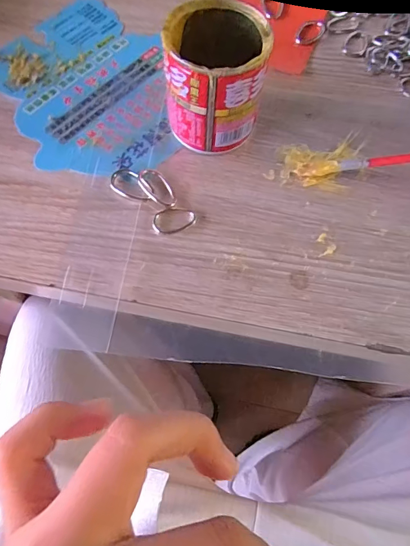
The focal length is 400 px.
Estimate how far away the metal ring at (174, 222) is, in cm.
26.3
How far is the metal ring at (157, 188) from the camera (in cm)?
26.8
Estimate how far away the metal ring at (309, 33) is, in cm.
33.0
